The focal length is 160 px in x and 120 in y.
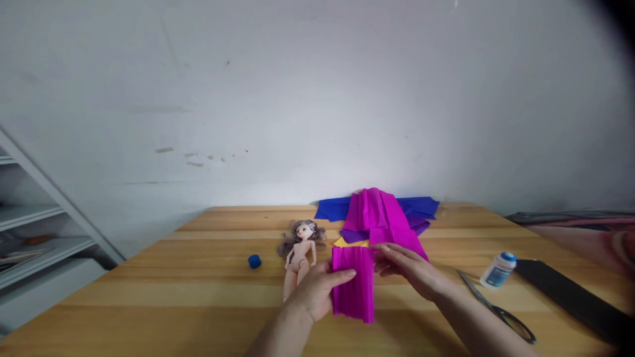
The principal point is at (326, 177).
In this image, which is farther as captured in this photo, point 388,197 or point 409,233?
point 388,197

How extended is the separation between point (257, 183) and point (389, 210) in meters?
0.56

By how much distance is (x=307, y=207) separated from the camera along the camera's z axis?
70.3cm

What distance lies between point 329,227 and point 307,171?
303mm

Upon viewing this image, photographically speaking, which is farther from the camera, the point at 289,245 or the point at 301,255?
the point at 289,245

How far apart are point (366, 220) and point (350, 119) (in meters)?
0.51

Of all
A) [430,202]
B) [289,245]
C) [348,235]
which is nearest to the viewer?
[289,245]

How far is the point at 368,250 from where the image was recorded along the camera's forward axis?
29.2 cm

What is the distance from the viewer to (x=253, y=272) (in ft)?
1.28

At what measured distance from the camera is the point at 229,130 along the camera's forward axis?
59.6 centimetres

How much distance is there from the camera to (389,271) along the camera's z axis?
315mm

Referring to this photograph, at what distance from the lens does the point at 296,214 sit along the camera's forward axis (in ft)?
2.13

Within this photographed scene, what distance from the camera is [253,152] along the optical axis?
0.63 metres

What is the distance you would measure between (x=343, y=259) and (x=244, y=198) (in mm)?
609

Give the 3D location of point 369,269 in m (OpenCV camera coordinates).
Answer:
(0.076, 0.214, 0.273)

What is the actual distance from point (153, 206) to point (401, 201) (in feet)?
3.90

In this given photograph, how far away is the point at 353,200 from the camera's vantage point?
0.68 metres

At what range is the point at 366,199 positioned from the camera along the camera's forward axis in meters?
0.63

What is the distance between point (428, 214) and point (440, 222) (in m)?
0.08

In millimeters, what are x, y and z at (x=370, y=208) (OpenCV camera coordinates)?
(166, 155, 579)

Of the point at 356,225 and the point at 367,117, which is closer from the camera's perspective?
the point at 356,225

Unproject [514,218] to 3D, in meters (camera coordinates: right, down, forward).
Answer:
(0.715, 0.206, 0.589)

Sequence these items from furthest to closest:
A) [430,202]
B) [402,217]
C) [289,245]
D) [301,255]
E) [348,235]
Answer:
1. [430,202]
2. [402,217]
3. [348,235]
4. [289,245]
5. [301,255]
